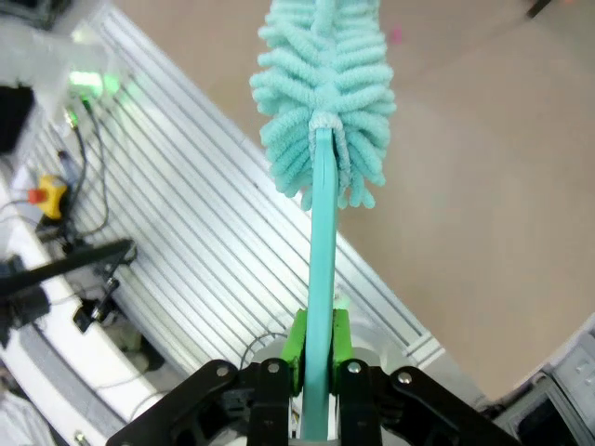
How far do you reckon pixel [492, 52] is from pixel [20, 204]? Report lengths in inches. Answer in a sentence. Between pixel [492, 52] and pixel [20, 204], the distance is 37.7 in.
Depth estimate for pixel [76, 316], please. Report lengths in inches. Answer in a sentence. Pixel [76, 316] sits 23.3 in from the camera.
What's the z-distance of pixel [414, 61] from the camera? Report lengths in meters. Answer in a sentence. The depth of pixel [414, 61] is 0.353 m.
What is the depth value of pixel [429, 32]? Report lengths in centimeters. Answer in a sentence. Relative to the camera, pixel [429, 32] sits at a depth of 34.0 cm.
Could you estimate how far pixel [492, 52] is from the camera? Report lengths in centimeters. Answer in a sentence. Pixel [492, 52] sits 32.7 cm from the camera.
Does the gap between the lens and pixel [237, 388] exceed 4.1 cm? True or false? True
